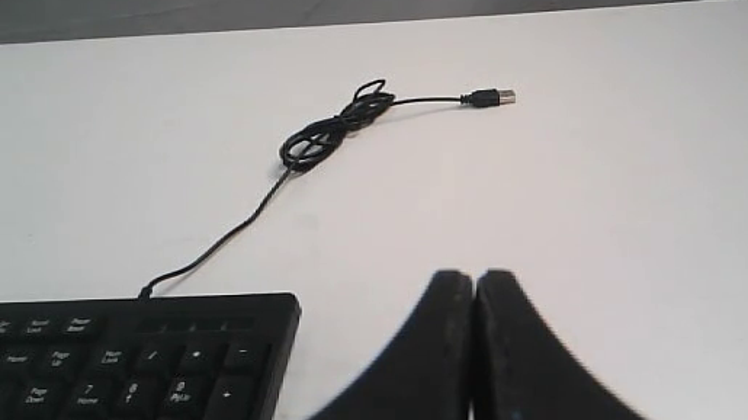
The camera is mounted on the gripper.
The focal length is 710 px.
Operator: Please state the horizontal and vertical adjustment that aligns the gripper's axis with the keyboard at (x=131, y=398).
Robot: left by 139 mm / down by 127 mm
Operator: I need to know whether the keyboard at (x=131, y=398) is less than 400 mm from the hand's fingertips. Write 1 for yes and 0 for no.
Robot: 1
